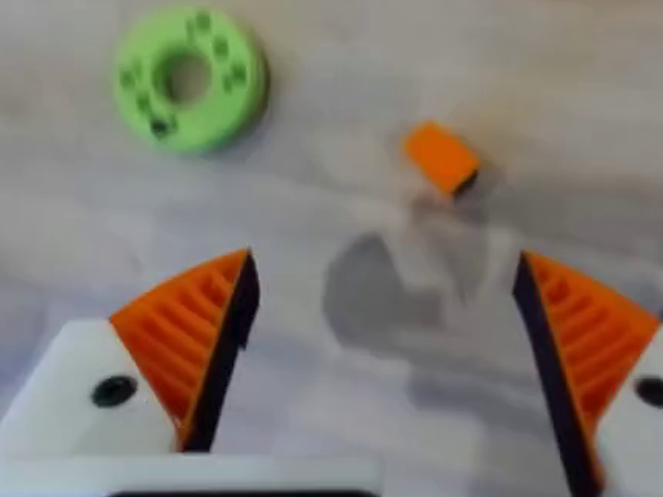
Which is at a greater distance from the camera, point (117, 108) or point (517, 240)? point (117, 108)
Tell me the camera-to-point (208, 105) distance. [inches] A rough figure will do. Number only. 13
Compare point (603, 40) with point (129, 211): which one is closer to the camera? point (603, 40)
